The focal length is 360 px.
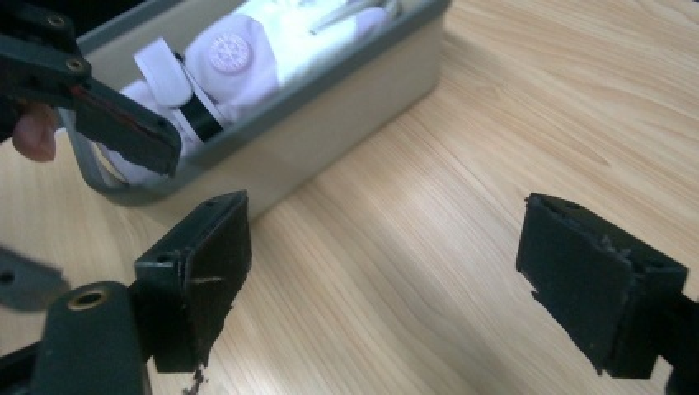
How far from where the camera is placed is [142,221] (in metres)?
0.279

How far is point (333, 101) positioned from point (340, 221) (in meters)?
0.082

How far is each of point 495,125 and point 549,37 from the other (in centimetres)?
11.6

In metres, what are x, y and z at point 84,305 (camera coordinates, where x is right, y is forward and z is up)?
(-0.045, 0.061, -0.019)

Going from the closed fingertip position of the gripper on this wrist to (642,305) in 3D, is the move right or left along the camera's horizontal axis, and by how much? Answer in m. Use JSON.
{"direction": "right", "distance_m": 0.044}

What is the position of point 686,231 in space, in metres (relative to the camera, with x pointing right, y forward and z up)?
(0.198, 0.208, -0.020)

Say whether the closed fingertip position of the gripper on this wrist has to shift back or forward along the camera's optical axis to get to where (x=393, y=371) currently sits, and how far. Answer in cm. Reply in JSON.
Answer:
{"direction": "forward", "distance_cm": 8.6}

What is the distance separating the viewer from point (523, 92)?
28.5cm

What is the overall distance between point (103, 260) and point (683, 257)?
1.243ft

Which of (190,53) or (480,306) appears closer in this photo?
(480,306)

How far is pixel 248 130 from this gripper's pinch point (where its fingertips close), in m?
0.117

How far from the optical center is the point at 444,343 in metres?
0.201

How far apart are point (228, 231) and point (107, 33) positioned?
30.5 cm

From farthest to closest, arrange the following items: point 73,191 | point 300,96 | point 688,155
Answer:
point 73,191, point 688,155, point 300,96

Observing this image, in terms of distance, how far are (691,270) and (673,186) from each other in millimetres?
56

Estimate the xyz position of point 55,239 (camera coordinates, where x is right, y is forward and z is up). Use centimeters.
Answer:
(-23.5, 28.4, -3.4)

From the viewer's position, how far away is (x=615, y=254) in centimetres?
6.7

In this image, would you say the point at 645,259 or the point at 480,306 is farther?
the point at 480,306

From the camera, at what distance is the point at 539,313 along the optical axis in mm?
200

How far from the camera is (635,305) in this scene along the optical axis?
0.209ft

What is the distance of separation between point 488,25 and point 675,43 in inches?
5.65

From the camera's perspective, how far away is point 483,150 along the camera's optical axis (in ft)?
0.865

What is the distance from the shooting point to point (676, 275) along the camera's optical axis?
0.062 meters

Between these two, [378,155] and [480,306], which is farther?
[378,155]

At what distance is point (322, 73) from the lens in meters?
0.207

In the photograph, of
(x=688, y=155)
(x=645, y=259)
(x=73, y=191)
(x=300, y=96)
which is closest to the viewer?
(x=645, y=259)

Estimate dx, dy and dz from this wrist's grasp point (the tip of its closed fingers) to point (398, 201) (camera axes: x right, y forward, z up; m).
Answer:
(0.026, 0.142, 0.003)
